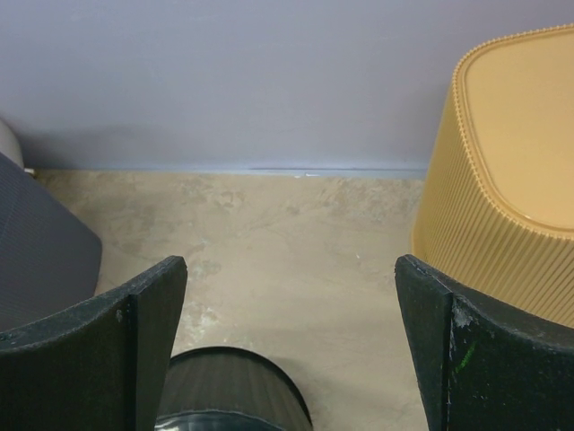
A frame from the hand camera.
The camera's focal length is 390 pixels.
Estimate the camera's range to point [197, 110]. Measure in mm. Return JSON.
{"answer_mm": 626}
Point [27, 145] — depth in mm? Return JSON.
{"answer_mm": 801}
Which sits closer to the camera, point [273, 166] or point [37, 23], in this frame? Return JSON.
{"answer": "point [37, 23]"}
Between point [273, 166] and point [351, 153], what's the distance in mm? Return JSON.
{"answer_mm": 146}
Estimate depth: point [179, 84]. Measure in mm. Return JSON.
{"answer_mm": 588}
